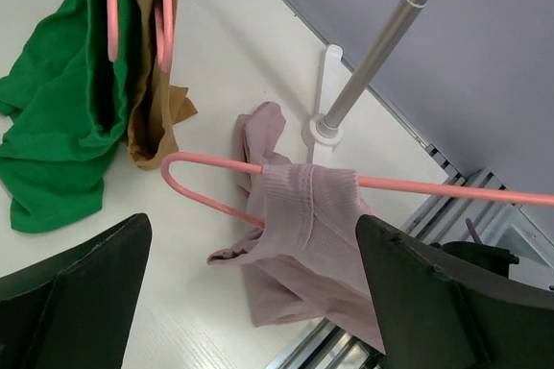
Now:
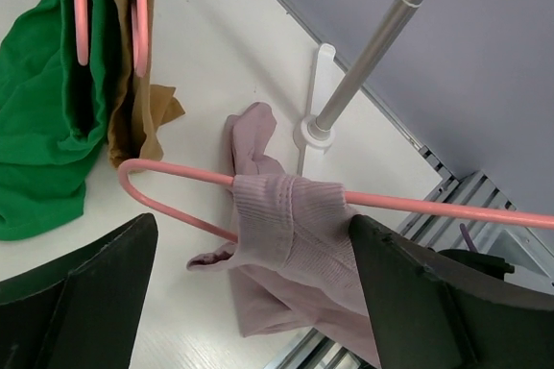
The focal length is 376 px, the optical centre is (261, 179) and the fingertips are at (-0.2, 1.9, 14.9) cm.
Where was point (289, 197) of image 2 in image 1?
[310, 182]
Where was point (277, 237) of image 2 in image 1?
[300, 220]
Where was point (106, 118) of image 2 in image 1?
[126, 115]
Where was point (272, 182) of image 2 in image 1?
[295, 169]
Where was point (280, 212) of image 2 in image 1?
[302, 195]
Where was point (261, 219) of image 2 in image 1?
[286, 202]
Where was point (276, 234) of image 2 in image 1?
[298, 217]
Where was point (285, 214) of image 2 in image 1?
[307, 197]
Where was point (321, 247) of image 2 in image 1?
[337, 230]
